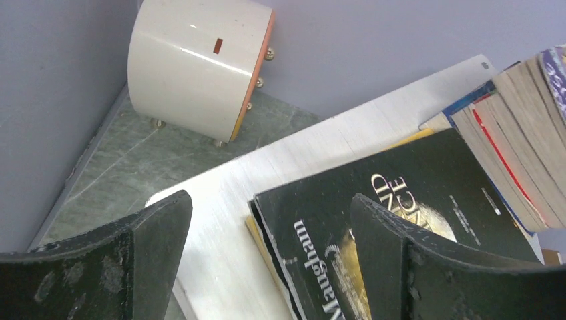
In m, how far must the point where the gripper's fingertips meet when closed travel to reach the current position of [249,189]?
0.068

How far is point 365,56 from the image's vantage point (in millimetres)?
559

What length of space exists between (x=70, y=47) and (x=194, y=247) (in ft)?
1.225

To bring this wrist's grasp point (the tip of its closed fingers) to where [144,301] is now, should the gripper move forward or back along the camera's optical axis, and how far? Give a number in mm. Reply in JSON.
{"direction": "back", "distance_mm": 51}

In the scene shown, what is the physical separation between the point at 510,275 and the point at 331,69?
1.969 ft

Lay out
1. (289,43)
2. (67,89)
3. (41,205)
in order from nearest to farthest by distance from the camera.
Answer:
(67,89) < (41,205) < (289,43)

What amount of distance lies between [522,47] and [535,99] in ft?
1.145

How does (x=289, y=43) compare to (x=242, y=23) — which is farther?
(x=289, y=43)

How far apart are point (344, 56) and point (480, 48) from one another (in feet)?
0.773

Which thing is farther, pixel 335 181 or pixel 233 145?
pixel 233 145

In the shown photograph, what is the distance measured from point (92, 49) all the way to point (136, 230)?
1.544ft

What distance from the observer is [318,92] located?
2.192ft

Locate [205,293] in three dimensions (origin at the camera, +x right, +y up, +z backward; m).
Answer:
(-0.047, -0.081, -0.177)

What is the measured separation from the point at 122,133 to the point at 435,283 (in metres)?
0.591

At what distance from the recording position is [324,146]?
255mm

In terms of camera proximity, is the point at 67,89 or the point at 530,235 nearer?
the point at 530,235

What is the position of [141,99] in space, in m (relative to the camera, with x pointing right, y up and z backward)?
(-0.215, 0.095, -0.439)

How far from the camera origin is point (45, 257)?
62 millimetres

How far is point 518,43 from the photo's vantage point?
47.5cm

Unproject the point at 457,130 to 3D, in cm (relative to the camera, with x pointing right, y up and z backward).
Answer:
(17.4, 3.1, -28.3)

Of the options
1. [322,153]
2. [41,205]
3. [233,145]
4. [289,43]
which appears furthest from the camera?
[233,145]

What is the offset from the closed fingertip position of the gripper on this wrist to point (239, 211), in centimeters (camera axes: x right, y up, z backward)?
(-2.4, -1.8, -5.6)

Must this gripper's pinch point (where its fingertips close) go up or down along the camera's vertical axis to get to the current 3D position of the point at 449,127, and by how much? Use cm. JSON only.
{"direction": "up", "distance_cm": 5.1}

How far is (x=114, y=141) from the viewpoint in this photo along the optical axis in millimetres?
533

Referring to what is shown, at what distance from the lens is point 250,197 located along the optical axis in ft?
0.696

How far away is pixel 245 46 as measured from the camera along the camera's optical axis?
40.4 cm

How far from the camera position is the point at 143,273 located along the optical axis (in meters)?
0.097
